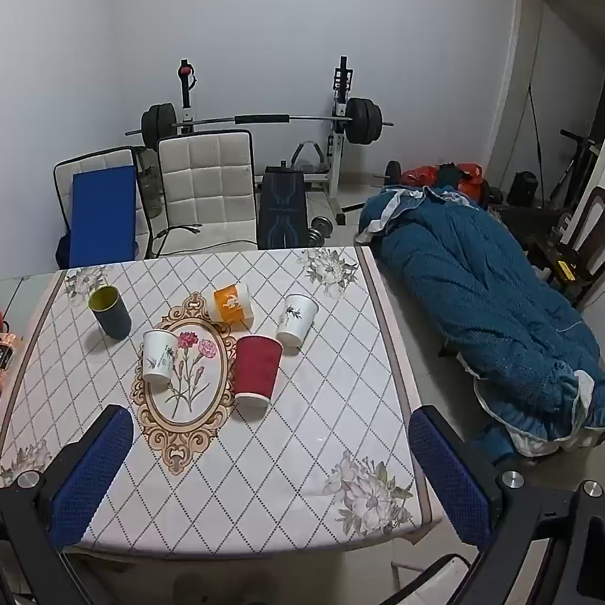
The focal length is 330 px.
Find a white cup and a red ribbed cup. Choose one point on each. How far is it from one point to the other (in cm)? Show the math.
White cup: pixel (159, 355), depth ≈ 59.5 cm
Red ribbed cup: pixel (255, 370), depth ≈ 56.7 cm
Gap in the image plane ≈ 18.3 cm
Depth gap = 59.5 − 56.7 = 2.8 cm
Total distance = √(gap in the image plane² + depth gap²) = √(18.3² + 2.8²) = 18.5 cm
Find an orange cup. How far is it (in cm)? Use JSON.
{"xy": [231, 301], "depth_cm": 66.7}
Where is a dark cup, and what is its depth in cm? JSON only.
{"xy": [110, 311], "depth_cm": 62.0}
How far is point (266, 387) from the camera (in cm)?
56.0
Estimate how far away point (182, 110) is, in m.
1.954
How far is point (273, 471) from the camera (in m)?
0.514
